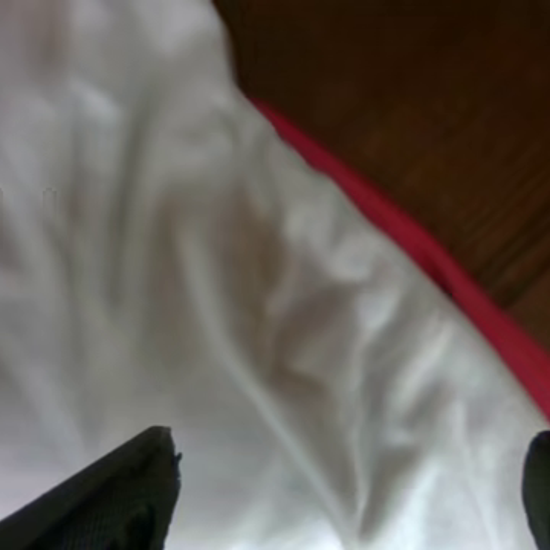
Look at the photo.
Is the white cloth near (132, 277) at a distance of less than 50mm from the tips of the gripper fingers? no
